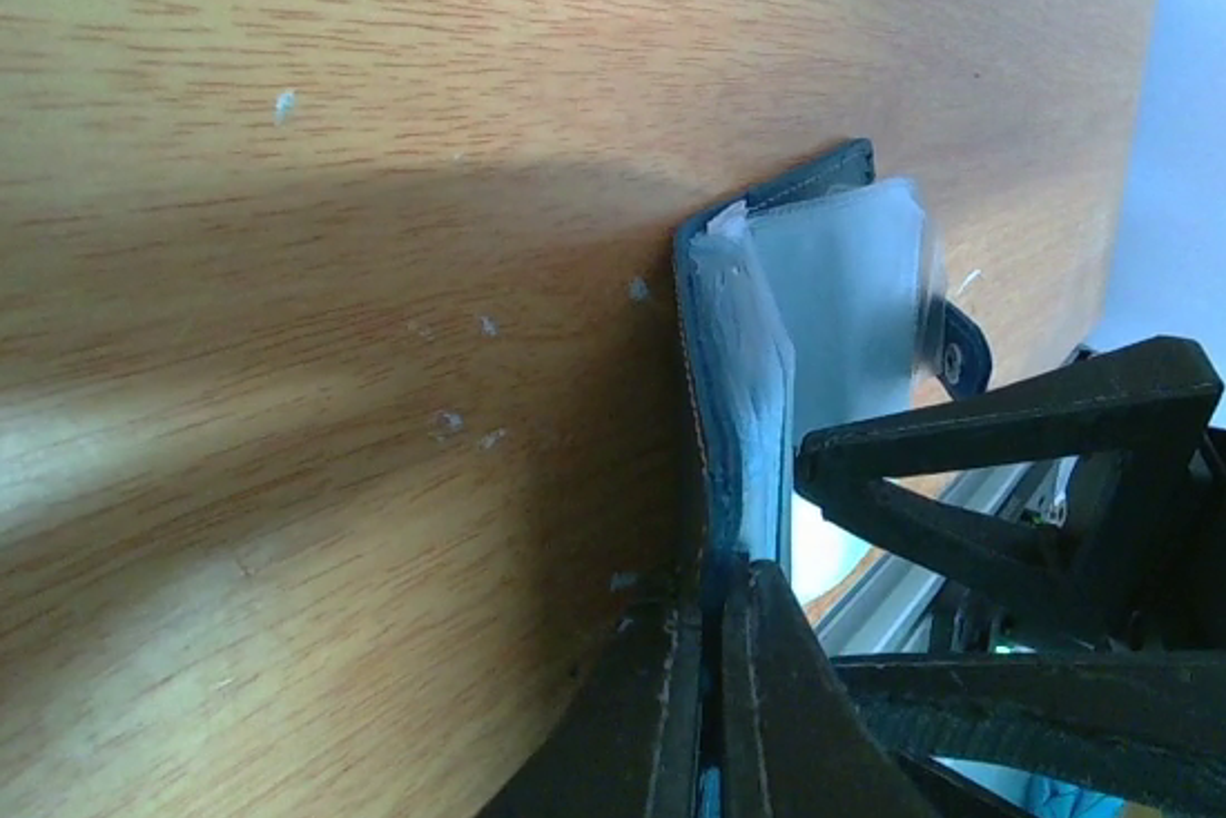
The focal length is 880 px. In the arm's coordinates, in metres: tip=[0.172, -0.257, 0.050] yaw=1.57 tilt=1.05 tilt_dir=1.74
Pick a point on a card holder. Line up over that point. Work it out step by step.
Card holder: at (810, 286)
Going straight down, the gripper lands at: (437, 503)
Offset right in the image ≈ 0.086 m
Offset up in the image ≈ 0.011 m
Image right, in the arm's axes = (cos(yaw), sin(yaw)) = (cos(1.57), sin(1.57)) = (0.001, 1.000)
Image up, in the arm's axes = (-sin(yaw), cos(yaw)) = (-1.000, 0.001)
Move = offset right × image right + offset up × image up = 0.086 × (0.001, 1.000) + 0.011 × (-1.000, 0.001) = (-0.011, 0.086) m
New position = tip + move = (0.172, -0.257) + (-0.011, 0.086) = (0.161, -0.171) m
Length of the move = √((-0.011)² + 0.086²) = 0.087 m
Lined up before moving (within 0.02 m)? 0.087 ≥ 0.02, so no
